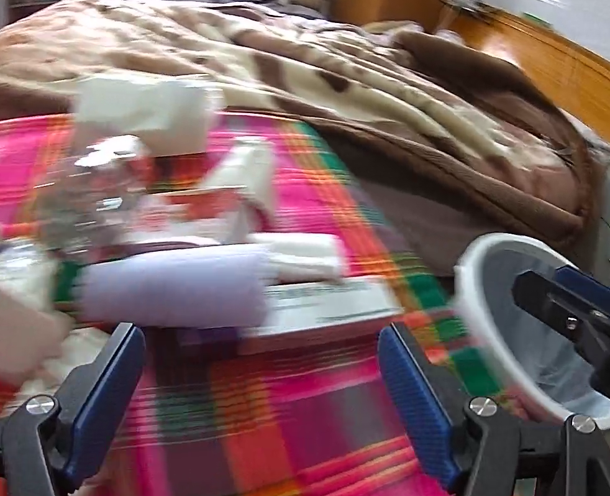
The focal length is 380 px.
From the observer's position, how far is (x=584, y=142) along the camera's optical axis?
794 millimetres

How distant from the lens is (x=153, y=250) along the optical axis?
0.20 meters

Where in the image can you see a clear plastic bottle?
(86, 197)

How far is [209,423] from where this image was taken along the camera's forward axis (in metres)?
0.18

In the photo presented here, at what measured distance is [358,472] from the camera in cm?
17.6

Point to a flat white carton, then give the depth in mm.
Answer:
(322,306), 230 mm

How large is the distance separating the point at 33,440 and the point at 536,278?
192 mm

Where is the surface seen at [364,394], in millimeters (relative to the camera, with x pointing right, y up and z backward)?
(37, -87, -215)

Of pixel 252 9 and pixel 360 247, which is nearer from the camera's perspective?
pixel 360 247

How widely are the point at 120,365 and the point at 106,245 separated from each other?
13.1cm

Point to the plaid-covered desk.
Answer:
(266, 483)

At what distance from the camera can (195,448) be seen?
16.7cm

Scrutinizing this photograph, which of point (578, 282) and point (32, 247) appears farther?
point (578, 282)

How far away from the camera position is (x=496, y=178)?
717mm

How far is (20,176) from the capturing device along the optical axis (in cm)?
27.0

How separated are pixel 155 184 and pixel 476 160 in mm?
652

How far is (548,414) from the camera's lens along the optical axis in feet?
0.73

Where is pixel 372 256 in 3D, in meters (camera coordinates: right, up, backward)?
(0.055, -0.007, -0.310)

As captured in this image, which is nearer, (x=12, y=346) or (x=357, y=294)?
(x=12, y=346)

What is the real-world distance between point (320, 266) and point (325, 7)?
8.461 ft
